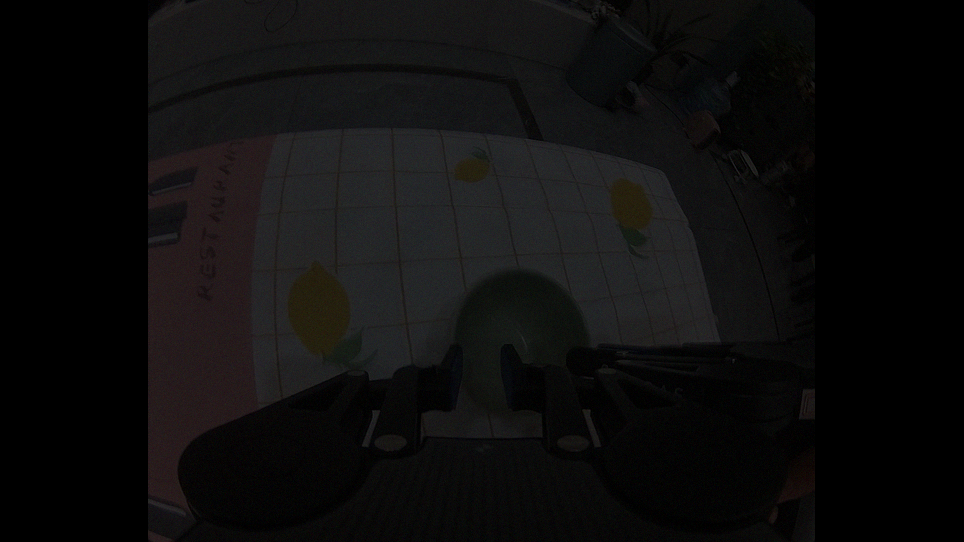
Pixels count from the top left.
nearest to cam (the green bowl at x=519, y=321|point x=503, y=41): the green bowl at x=519, y=321
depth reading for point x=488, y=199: 0.282 meters
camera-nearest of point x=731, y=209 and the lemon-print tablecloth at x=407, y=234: the lemon-print tablecloth at x=407, y=234
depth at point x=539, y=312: 0.213 meters
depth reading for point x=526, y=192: 0.301 meters
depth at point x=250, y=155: 0.214 meters
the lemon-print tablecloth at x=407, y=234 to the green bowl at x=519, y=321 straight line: 0.113 meters
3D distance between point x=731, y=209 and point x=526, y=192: 1.926 meters
